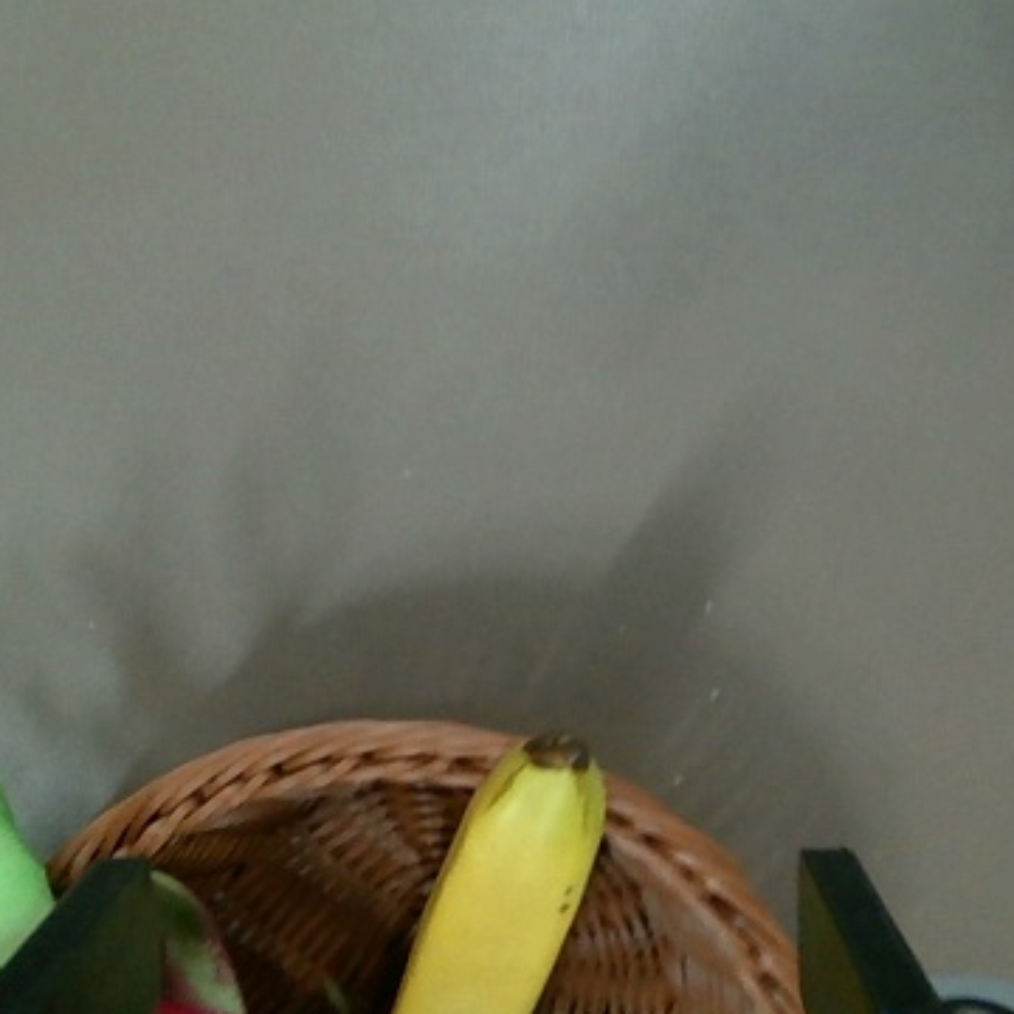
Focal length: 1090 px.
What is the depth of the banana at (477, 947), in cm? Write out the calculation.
Real size ≈ 3.3 cm
Opposite edges: (421, 924), (548, 976)
Size in pixels = √((548 − 421)² + (976 − 924)²) = 137 px
Depth = focal length × real size ÷ size in pixels = 1090 × 3.3 ÷ 137 = 26.3 cm
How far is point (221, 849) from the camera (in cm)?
31.9
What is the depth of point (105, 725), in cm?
34.6
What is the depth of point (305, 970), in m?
0.338
